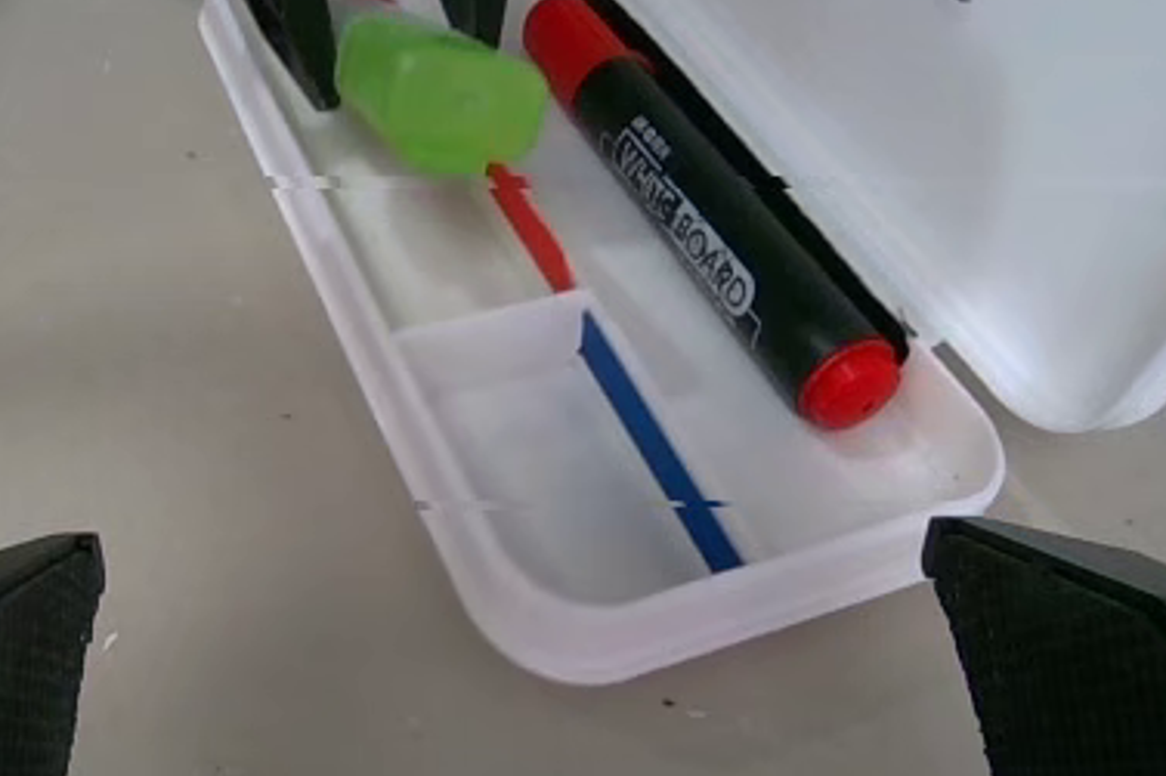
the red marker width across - 1.8 centimetres.
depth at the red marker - 23.4 centimetres.
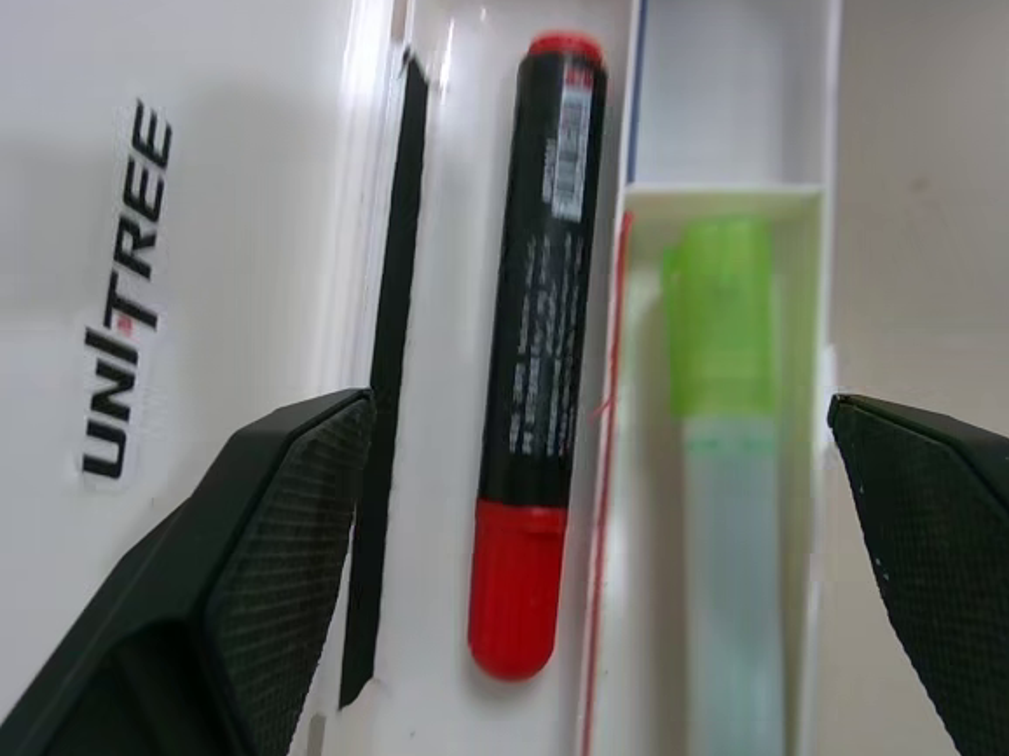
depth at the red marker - 13.9 centimetres.
